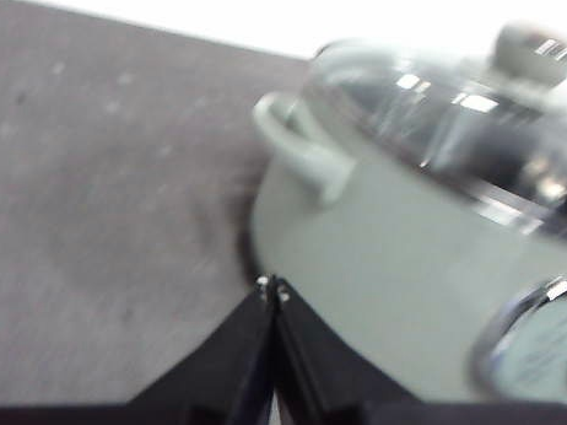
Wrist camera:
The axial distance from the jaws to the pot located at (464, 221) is 0.11 metres.
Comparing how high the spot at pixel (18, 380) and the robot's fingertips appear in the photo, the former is lower.
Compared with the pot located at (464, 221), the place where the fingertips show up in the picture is lower.
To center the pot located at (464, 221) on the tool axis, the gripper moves 0.08 metres right and 0.03 metres down.
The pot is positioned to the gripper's right.
